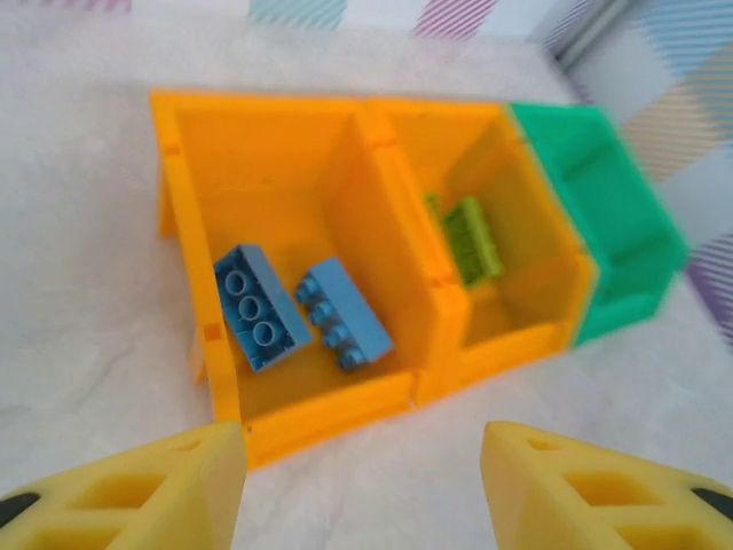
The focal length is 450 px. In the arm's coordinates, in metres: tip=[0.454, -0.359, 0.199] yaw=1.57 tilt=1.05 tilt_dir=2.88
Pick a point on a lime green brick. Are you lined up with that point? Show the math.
Lime green brick: at (473, 237)
Going straight down, the gripper lands at: (226, 502)
Offset right in the picture ≈ 0.145 m
Offset up in the picture ≈ 0.175 m
Picture right, in the arm's axes = (cos(yaw), sin(yaw)) = (cos(1.57), sin(1.57)) = (0.001, 1.000)
Picture up, in the arm's axes = (-sin(yaw), cos(yaw)) = (-1.000, 0.001)
Move = offset right × picture right + offset up × picture up = 0.145 × (0.001, 1.000) + 0.175 × (-1.000, 0.001) = (-0.175, 0.145) m
Goal = tip + move = (0.454, -0.359) + (-0.175, 0.145) = (0.279, -0.214) m
Distance to move = √((-0.175)² + 0.145²) = 0.227 m
Lined up (within 0.02 m)? 0.227 ≥ 0.02, so no
